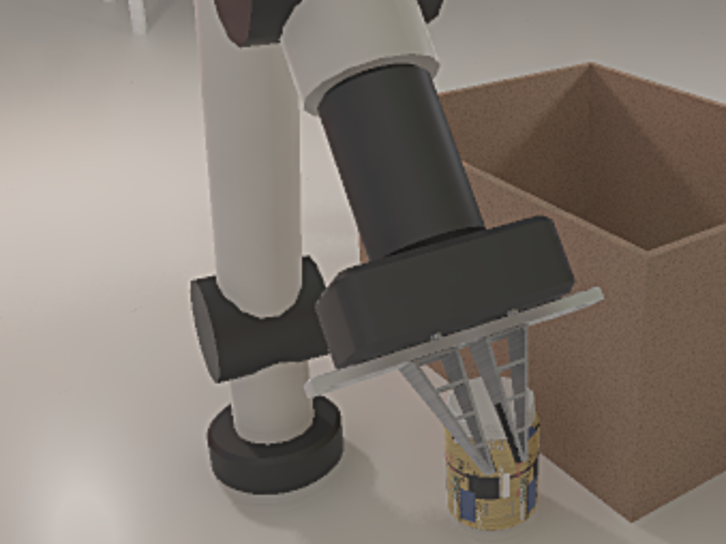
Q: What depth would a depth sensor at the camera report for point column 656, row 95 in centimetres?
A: 100.4 centimeters
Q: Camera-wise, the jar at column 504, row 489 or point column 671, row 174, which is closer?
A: The jar at column 504, row 489
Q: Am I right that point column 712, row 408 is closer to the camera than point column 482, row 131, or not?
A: Yes
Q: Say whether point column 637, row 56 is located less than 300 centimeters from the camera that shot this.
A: Yes
